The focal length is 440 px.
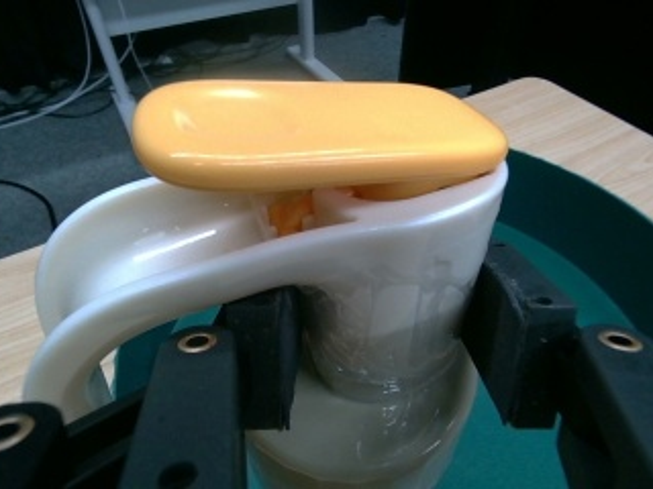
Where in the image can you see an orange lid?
(313, 131)

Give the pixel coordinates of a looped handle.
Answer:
[109, 306]

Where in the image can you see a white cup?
(384, 296)

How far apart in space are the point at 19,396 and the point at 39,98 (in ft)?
6.147

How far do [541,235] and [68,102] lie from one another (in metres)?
1.903

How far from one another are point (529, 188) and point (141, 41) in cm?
205.9

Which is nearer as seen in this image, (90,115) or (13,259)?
(13,259)

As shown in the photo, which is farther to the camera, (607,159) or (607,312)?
(607,159)

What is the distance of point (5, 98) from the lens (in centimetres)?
174.2

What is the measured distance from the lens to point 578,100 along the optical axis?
493 mm

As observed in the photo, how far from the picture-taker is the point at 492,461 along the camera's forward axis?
208 millimetres

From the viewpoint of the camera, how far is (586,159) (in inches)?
16.53

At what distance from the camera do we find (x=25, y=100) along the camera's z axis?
1727mm

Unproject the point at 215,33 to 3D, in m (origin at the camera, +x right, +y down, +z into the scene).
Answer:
(-0.511, -0.973, 2.044)

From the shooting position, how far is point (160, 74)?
1.891 metres

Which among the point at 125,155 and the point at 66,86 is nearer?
the point at 125,155

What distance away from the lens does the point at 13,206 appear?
1332 millimetres

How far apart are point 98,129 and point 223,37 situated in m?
0.799

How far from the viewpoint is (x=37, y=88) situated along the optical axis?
179.0 centimetres

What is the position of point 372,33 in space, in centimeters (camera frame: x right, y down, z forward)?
(23.2, -106.2, 221.6)
